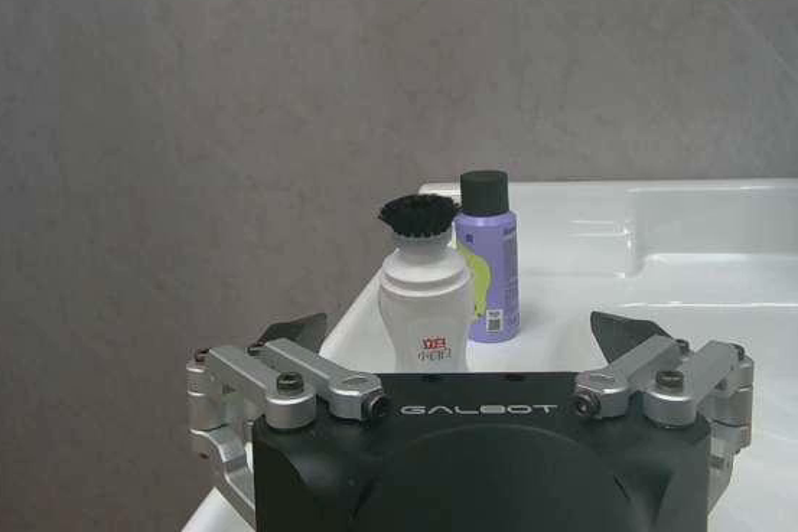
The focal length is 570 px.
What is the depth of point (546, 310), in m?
0.467
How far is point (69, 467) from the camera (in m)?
0.855
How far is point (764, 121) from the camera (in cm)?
52.1
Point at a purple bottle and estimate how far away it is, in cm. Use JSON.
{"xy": [484, 225], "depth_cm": 39.2}
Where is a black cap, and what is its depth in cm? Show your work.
Pixel: (484, 189)
Edge pixels: (461, 193), (507, 193)
Apparent span = 507 - 461 = 46 px
True span ≈ 3.2 cm
Distance from the camera = focal length × true span / apparent span = 570 × 3.2 / 46 = 39.7 cm
